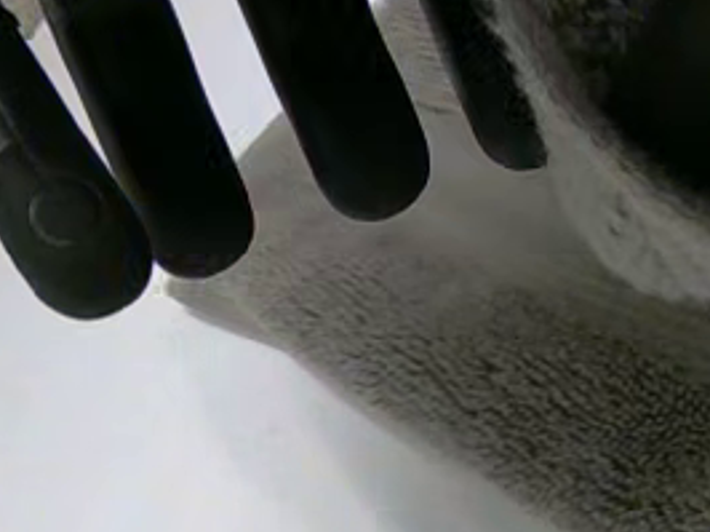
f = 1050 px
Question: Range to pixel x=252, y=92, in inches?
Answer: ~16.0 in

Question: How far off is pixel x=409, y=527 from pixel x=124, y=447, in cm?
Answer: ~14.5 cm

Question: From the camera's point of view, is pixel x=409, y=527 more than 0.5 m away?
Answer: No

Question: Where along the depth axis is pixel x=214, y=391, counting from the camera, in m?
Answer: ~0.330 m

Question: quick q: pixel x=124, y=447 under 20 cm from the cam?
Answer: No

